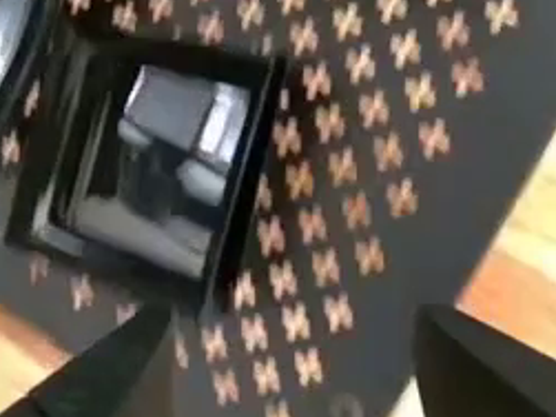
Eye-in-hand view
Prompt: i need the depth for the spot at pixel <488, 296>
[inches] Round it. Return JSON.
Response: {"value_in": 12}

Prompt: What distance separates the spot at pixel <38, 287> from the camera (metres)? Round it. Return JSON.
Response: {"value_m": 0.20}

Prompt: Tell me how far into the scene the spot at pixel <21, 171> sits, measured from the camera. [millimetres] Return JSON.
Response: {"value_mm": 185}

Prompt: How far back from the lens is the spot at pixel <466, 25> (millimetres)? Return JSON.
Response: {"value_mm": 170}

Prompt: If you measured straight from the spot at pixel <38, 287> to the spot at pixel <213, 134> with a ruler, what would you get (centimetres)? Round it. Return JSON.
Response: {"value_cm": 7}

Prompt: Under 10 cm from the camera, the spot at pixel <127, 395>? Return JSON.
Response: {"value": true}

